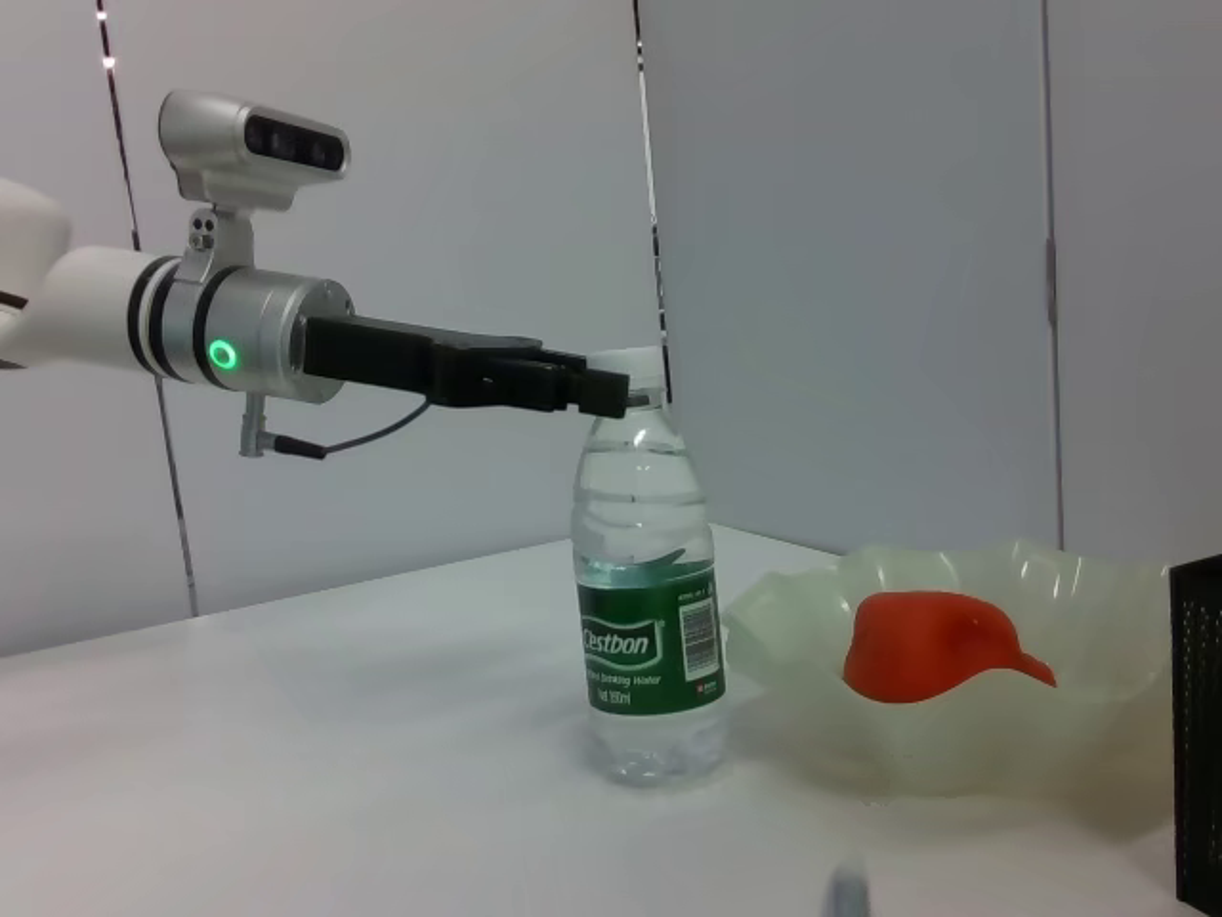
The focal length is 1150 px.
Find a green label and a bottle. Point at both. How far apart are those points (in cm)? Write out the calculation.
Green label: at (652, 640), depth ≈ 47.6 cm
Bottle: at (642, 539), depth ≈ 47.5 cm
Offset across the image ≈ 4.2 cm
Depth offset = 47.6 - 47.5 = 0.1 cm
Straight-line distance = sqrt(offset across the image^2 + depth offset^2) = sqrt(4.2^2 + 0.1^2) = 4.2 cm
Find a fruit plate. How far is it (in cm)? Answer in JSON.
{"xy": [1003, 734], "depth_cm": 42.4}
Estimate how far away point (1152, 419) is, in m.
0.606
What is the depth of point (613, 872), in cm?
41.8
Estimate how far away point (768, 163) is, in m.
0.843
